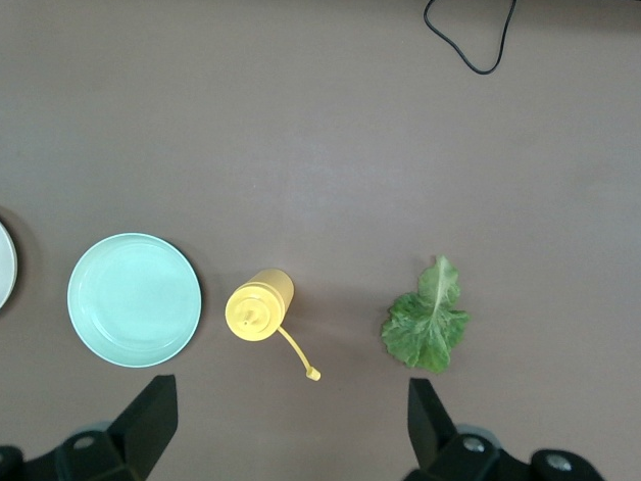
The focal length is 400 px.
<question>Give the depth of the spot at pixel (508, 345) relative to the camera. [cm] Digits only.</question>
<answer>58.7</answer>
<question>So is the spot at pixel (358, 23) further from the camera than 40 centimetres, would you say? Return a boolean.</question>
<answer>true</answer>
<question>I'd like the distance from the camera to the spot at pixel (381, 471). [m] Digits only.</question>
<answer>0.599</answer>
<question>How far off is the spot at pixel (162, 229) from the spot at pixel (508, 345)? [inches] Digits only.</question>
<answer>21.6</answer>
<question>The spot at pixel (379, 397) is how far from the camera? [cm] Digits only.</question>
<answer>59.5</answer>
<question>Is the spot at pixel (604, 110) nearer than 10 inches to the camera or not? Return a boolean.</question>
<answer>false</answer>
